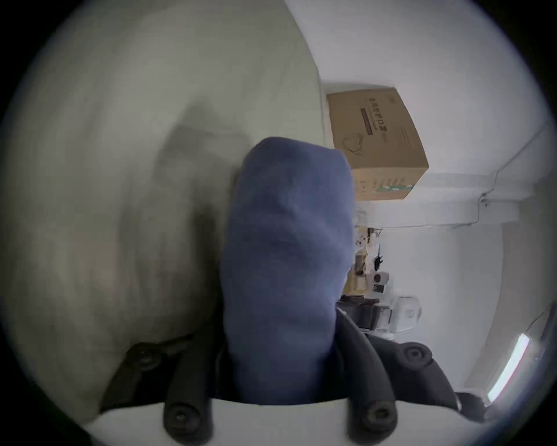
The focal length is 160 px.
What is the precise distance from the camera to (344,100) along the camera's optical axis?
2.634 feet

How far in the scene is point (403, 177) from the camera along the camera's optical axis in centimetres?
65.8

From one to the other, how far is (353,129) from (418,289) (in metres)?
2.614

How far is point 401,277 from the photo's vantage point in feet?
6.647

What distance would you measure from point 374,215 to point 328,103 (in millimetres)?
1730

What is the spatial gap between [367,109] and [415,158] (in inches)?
16.01

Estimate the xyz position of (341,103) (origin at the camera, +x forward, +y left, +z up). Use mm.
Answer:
(808, -393, 757)

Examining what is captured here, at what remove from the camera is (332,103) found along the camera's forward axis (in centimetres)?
83.3

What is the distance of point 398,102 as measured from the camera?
647 mm

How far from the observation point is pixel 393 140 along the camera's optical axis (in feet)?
2.133

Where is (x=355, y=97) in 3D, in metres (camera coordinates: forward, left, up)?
(0.776, -0.488, 0.810)

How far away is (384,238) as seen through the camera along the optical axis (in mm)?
2266

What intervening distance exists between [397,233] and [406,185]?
6.193 feet

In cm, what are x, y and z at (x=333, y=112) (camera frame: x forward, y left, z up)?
(81.8, -33.1, 67.2)

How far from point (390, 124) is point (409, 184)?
35.1 cm

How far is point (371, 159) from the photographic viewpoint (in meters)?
0.692

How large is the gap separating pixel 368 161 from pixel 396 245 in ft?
6.996

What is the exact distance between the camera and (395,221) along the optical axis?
6.600 ft
